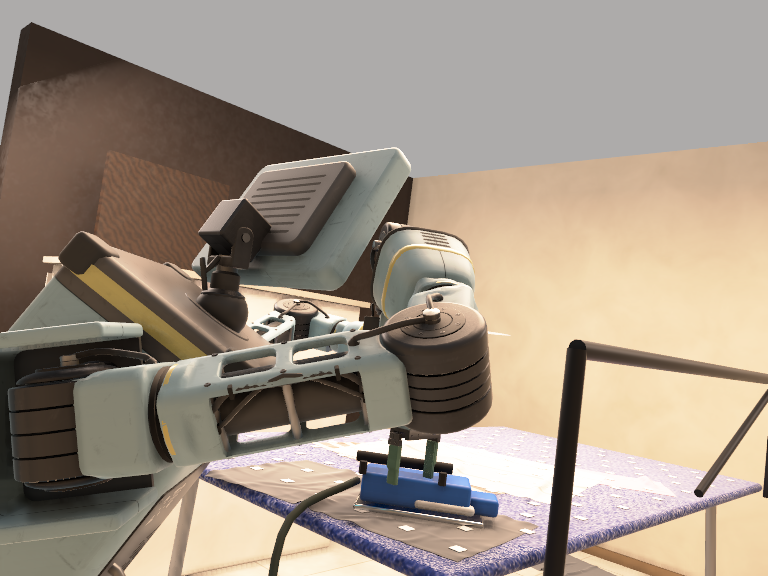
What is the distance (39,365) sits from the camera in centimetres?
63.7

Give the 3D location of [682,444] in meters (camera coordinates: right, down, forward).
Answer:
(1.768, 0.927, 3.809)

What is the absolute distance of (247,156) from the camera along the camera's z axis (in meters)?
4.378

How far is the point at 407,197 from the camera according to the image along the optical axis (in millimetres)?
5568

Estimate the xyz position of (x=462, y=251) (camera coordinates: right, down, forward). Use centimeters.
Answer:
(9.2, -4.3, 75.0)

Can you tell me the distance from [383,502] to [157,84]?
11.109ft

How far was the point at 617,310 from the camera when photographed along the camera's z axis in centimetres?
419.4

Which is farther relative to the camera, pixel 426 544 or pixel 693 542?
pixel 693 542

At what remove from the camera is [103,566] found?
68.5 centimetres

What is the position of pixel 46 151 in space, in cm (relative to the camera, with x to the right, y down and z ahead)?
(-181.6, -73.4, 346.0)

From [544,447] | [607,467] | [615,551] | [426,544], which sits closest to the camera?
[426,544]

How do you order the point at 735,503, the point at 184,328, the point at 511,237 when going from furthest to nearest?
the point at 511,237
the point at 735,503
the point at 184,328

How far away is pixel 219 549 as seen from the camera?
306.2 centimetres

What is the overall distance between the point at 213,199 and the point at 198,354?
3.389 m

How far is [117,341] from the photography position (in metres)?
0.641

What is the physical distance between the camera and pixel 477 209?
16.688ft

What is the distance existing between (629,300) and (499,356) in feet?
3.413

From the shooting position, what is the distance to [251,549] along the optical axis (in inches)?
125.82

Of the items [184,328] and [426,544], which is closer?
[184,328]

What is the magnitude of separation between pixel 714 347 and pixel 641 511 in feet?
8.313

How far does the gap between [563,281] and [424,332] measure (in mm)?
4116

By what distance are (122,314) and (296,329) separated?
683 mm

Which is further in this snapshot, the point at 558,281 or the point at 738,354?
the point at 558,281
